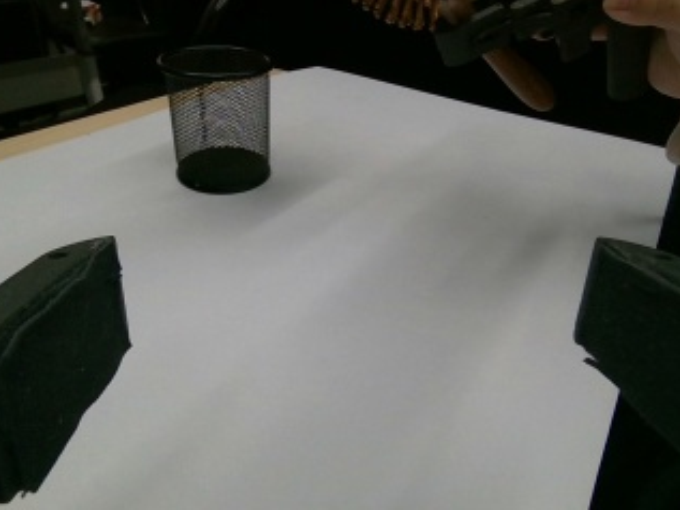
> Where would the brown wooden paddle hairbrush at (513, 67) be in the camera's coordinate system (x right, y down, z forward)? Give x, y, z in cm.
12.5, -12.1, 30.2
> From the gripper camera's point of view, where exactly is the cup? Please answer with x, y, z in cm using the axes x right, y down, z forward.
-7.6, -12.6, 33.0
